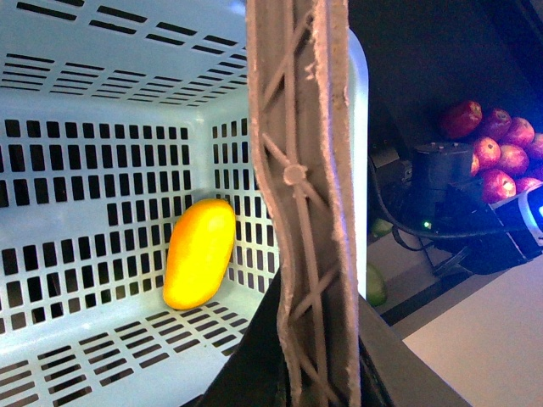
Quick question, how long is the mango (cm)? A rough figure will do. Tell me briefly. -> I'd guess 11 cm.
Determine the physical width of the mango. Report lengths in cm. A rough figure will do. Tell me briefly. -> Something like 6 cm.
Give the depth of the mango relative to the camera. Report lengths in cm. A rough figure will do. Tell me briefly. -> Depth: 32 cm.
